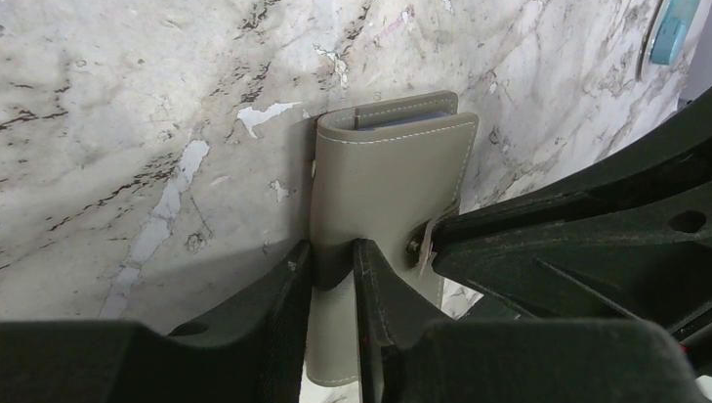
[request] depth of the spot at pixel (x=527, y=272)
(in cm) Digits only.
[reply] 15.8
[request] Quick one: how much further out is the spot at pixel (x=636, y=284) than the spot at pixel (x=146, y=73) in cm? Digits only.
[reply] 6.0
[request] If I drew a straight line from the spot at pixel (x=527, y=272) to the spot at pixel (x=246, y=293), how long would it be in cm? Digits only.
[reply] 10.9
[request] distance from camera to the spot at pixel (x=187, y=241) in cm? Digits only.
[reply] 11.7
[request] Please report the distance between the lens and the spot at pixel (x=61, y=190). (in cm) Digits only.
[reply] 9.1
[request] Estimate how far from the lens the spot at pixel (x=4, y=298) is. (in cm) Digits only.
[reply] 9.0
